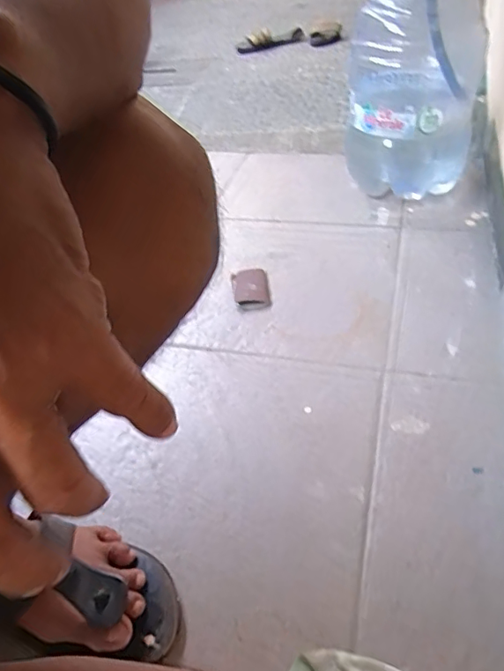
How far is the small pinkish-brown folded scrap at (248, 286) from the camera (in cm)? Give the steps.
Endpoints: (231, 288), (269, 288)
Physical span ≈ 6.4 cm
Span in pixels = 269 − 231 = 38 px
Focal length ≈ 520 px
Distance from the camera = focal length × physical span ÷ span in pixels = 520 × 6.4 ÷ 38 = 87.6 cm
